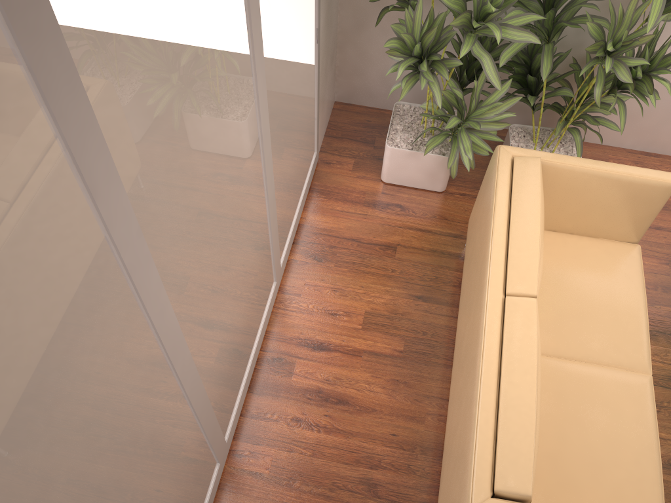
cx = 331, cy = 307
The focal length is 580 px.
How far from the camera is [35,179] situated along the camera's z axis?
0.94m

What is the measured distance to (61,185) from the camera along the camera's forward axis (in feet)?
3.32

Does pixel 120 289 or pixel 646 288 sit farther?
pixel 646 288

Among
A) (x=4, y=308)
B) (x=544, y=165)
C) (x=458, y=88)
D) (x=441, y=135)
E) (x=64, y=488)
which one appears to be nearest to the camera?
(x=4, y=308)

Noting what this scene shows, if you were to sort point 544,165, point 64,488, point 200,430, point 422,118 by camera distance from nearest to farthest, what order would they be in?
point 64,488
point 200,430
point 544,165
point 422,118

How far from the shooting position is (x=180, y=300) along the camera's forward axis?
1.73m

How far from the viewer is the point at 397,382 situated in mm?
3004

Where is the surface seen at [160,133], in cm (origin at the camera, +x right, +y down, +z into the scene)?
(-40, -41, 137)

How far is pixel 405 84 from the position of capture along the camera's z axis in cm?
290

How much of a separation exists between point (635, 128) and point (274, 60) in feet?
8.92

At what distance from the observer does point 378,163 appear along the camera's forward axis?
382 cm

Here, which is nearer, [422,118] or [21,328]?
[21,328]

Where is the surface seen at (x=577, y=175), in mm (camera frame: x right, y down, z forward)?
(1182, -633, 2775)

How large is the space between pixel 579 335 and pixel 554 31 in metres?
1.50

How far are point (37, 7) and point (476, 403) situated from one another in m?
1.78

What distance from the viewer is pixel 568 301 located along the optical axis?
2.80m

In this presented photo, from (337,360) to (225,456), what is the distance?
0.76 metres

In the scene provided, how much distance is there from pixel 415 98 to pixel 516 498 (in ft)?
9.52

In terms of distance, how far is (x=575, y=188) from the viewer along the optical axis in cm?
283

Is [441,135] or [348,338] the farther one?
[441,135]

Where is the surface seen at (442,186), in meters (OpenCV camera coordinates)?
(0.70, -0.77, 3.65)

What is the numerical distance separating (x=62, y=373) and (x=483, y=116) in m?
2.67

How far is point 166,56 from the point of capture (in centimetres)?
133
